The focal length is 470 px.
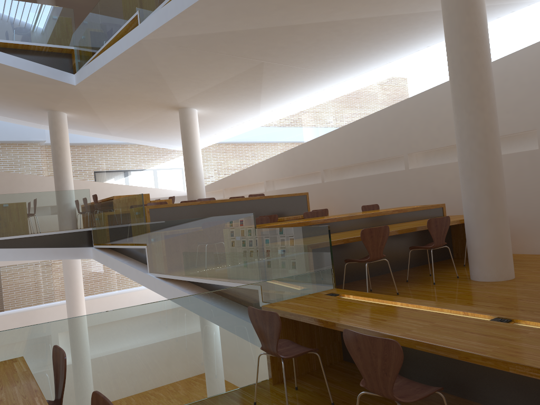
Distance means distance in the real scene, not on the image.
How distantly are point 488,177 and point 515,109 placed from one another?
213 centimetres

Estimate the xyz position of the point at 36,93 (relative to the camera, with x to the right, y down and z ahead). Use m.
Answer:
(-5.01, -2.34, 10.04)

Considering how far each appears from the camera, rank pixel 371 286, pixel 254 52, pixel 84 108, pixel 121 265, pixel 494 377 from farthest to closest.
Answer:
pixel 84 108
pixel 121 265
pixel 254 52
pixel 371 286
pixel 494 377

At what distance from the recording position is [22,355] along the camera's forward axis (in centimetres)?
288

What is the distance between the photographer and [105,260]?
28.0 feet

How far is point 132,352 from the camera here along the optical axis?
3199 mm

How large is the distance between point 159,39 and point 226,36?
957mm

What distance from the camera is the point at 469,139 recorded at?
4.81 meters

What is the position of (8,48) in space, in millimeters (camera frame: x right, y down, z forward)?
(-4932, -2912, 8828)

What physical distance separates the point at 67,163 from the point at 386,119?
774 cm

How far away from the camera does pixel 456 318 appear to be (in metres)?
2.70

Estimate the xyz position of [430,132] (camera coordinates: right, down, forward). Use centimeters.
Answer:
(255, -111, 744)

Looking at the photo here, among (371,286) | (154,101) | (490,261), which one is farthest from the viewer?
(154,101)

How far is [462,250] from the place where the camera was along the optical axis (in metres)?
6.53

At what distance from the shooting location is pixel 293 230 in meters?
4.42

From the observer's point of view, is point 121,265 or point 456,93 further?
point 121,265

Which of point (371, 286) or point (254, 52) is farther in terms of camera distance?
point (254, 52)

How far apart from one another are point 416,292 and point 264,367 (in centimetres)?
181

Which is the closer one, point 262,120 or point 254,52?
point 254,52

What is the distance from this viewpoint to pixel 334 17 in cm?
612

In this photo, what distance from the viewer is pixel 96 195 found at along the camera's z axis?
971cm

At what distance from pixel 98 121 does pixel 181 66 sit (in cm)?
528

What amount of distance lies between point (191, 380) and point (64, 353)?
1150 mm
